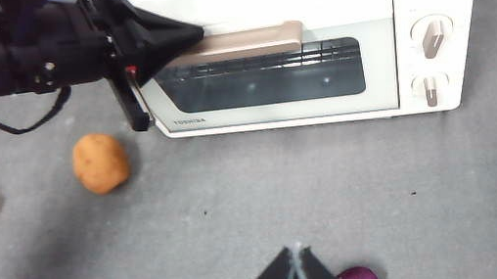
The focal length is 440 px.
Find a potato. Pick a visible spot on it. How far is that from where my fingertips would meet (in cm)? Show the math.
Where the fingertips would meet: at (302, 277), depth: about 12.3 cm
Potato: at (99, 158), depth: about 54.7 cm
Ahead = object depth - fingertip depth = 54.7 - 12.3 = 42.4 cm
Right of the fingertips: about -24.8 cm
Down from the fingertips: about -4.7 cm
Straight-line distance = sqrt(ahead^2 + right^2 + down^2) = sqrt(42.4^2 + (-24.8)^2 + (-4.7)^2) = 49.3 cm
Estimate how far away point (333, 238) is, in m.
0.488
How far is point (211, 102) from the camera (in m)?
0.510
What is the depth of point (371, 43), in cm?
41.6
